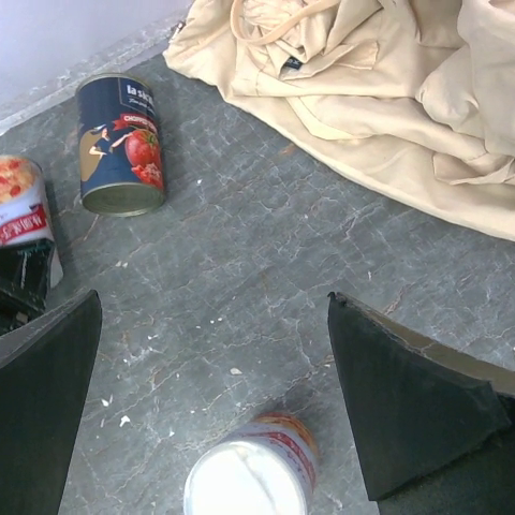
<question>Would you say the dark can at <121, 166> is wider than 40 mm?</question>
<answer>yes</answer>
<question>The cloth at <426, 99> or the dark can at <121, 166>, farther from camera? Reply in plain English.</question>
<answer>Between the cloth at <426, 99> and the dark can at <121, 166>, the one lying at greater depth is the dark can.</answer>
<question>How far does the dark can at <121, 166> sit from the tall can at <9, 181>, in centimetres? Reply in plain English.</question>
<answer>The straight-line distance between the tall can at <9, 181> and the dark can at <121, 166> is 12.3 cm.</answer>
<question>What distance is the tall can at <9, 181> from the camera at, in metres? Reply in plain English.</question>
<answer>The camera is separated from the tall can at <9, 181> by 0.388 m.</answer>
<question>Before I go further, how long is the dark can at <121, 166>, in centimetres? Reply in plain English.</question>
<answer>In the real world, the longest dimension of the dark can at <121, 166> is about 12.6 cm.</answer>
